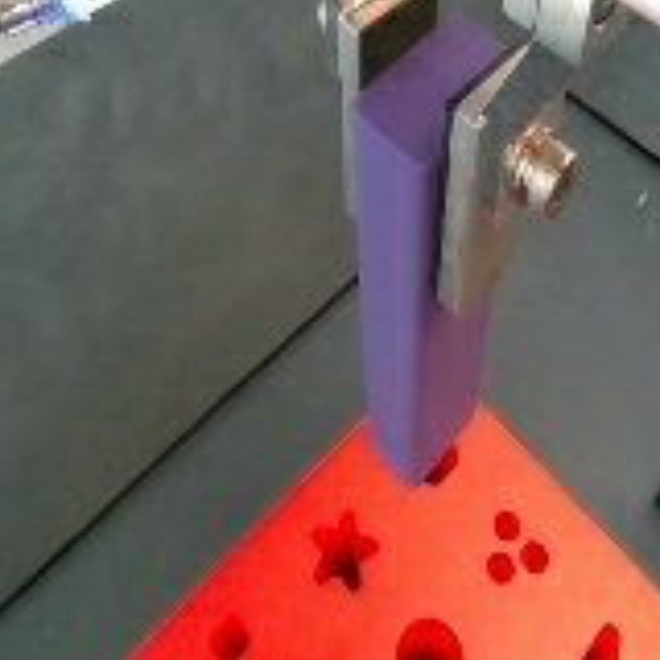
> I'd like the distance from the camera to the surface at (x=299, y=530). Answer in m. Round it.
0.36
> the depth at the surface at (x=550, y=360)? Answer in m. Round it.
0.47
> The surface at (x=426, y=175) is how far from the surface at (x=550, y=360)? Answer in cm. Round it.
38
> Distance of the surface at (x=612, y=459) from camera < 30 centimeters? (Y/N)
N
